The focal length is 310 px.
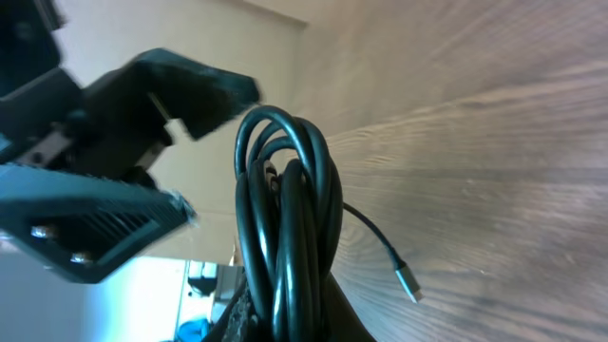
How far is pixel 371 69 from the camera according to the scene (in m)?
0.502

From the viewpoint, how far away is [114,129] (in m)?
0.176

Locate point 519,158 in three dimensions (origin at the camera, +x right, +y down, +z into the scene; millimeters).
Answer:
(175, -9, 245)

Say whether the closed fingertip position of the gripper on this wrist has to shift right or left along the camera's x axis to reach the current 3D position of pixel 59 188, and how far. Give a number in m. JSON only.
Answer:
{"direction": "left", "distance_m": 0.093}

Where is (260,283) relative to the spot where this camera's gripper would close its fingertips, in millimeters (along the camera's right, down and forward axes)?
(-9, -9, -24)

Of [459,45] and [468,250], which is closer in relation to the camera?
[468,250]

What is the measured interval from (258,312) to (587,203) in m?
0.236

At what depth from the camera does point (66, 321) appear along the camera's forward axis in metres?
2.980

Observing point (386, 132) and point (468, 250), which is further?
point (386, 132)

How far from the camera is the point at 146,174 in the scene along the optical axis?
19.2 centimetres

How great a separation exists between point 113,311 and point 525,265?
3.802m

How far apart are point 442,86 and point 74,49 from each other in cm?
92.5

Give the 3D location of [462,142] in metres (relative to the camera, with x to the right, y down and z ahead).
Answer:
(0.159, -0.027, 0.303)

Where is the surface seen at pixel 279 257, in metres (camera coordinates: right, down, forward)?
(-0.005, 0.020, 0.070)

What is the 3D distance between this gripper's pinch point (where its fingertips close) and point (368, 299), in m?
0.361

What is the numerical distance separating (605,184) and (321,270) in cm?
21.8

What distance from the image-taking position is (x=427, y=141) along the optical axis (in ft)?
1.147

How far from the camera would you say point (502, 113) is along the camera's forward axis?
0.266 m

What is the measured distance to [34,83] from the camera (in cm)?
14.5

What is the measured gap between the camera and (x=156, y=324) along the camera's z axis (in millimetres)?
3246

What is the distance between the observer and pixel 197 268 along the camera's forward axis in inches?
50.98

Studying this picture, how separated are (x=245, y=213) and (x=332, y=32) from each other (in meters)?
0.725

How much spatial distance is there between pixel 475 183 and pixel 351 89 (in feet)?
1.094

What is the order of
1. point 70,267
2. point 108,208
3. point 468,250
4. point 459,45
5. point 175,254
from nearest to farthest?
point 108,208 < point 70,267 < point 468,250 < point 459,45 < point 175,254

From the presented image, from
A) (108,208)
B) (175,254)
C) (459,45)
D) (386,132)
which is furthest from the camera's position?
(175,254)

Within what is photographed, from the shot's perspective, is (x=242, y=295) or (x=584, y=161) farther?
(x=584, y=161)

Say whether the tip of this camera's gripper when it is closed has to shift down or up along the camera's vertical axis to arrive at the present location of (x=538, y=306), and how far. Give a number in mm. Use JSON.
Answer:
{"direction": "down", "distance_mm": 62}
